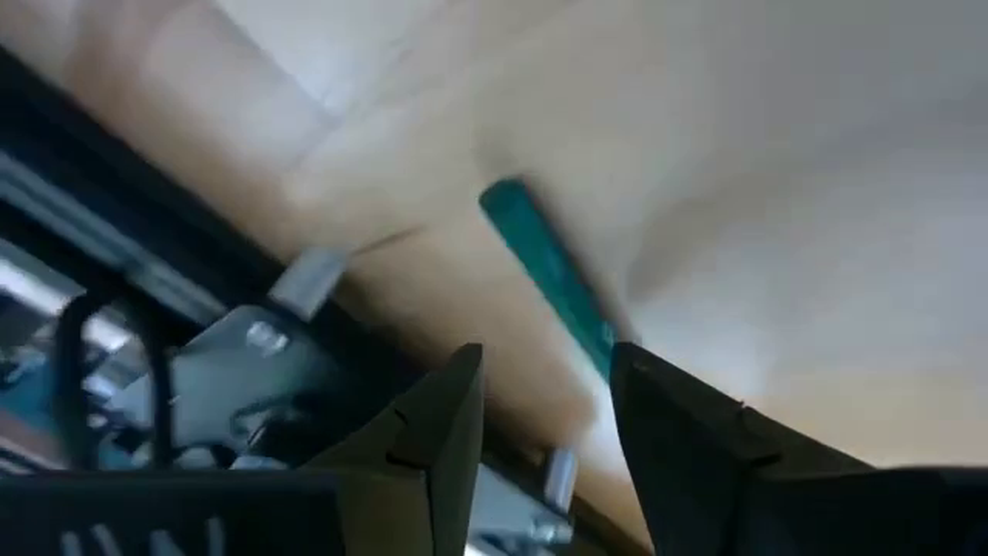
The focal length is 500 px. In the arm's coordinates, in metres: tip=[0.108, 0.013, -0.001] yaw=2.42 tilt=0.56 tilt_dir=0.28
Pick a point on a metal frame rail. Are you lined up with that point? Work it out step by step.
Metal frame rail: at (233, 355)
Spot straight below the gripper: (556, 334)
Gap right in the picture ≈ -0.082 m
Gap up in the picture ≈ -0.017 m
Picture right, in the arm's axes = (cos(yaw), sin(yaw)) = (cos(2.42), sin(2.42)) = (-0.751, 0.661)
Picture up, in the arm's axes = (-sin(yaw), cos(yaw)) = (-0.661, -0.751)
Move = gap right × picture right + gap up × picture up = -0.082 × (-0.751, 0.661) + (-0.017) × (-0.661, -0.751) = (0.073, -0.041) m
Target = tip + move = (0.108, 0.013) + (0.073, -0.041) = (0.181, -0.028) m
Distance to move = √(0.073² + (-0.041)²) = 0.084 m
Lined up (within 0.02 m)? 0.084 ≥ 0.02, so no
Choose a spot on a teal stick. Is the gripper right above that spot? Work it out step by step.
Teal stick: at (541, 278)
Spot straight below the gripper: (556, 334)
Gap right in the picture ≈ -0.004 m
Gap up in the picture ≈ 0.022 m
Picture right, in the arm's axes = (cos(yaw), sin(yaw)) = (cos(2.42), sin(2.42)) = (-0.751, 0.661)
Picture up, in the arm's axes = (-sin(yaw), cos(yaw)) = (-0.661, -0.751)
Move = gap right × picture right + gap up × picture up = -0.004 × (-0.751, 0.661) + 0.022 × (-0.661, -0.751) = (-0.012, -0.019) m
Target = tip + move = (0.108, 0.013) + (-0.012, -0.019) = (0.096, -0.006) m
Distance to move = √((-0.012)² + (-0.019)²) = 0.022 m
Lined up (within 0.02 m)? 0.022 ≥ 0.02, so no
